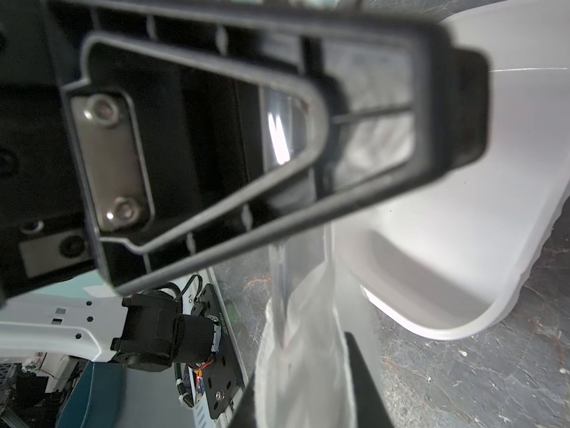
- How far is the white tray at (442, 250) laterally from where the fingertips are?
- About 12.3 cm to the right.
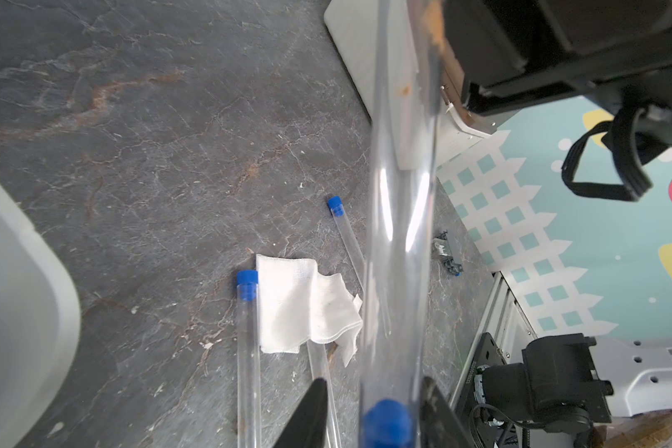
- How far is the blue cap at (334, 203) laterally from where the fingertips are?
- About 4.1 cm to the left.
